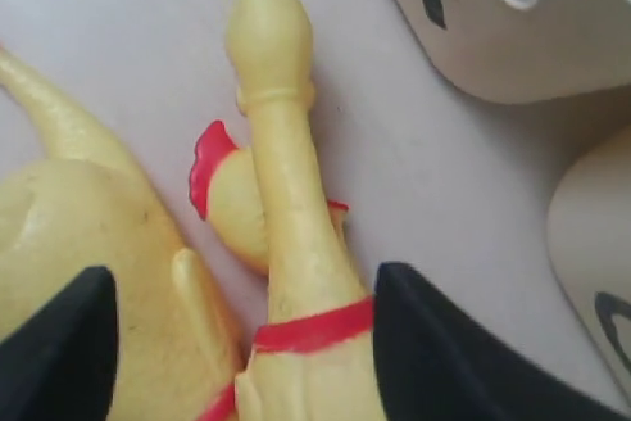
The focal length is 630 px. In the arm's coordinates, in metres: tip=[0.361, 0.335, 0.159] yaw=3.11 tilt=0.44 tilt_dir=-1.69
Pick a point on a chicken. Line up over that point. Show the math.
Chicken: at (82, 207)
Where the gripper would land: (223, 243)
Offset right in the picture ≈ -0.052 m
Offset up in the picture ≈ 0.015 m
Picture right, in the arm's axes = (cos(yaw), sin(yaw)) = (cos(3.11), sin(3.11)) = (-1.000, 0.032)
Picture up, in the arm's axes = (-sin(yaw), cos(yaw)) = (-0.032, -1.000)
Move = offset right × picture right + offset up × picture up = -0.052 × (-1.000, 0.032) + 0.015 × (-0.032, -1.000) = (0.052, -0.017) m
New position = tip + move = (0.361, 0.335) + (0.052, -0.017) = (0.413, 0.318) m
Distance to move = √(0.052² + (-0.017)²) = 0.055 m
Already lined up (within 0.02 m)? 0.055 ≥ 0.02, so no
